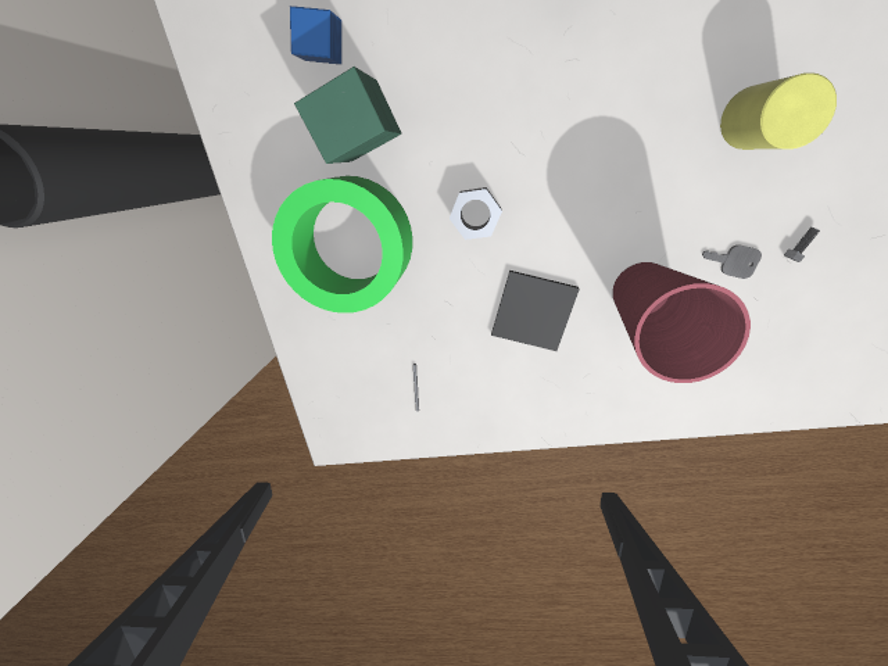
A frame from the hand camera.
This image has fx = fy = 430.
the cylinder vertical alignment error from the tool axis, hand camera (millimetres; count up as positive) = 110
the driver bit distance (gripper tips) (millimetres) = 333
claw tip to the block at column 315, row 35 distance (millimetres) = 338
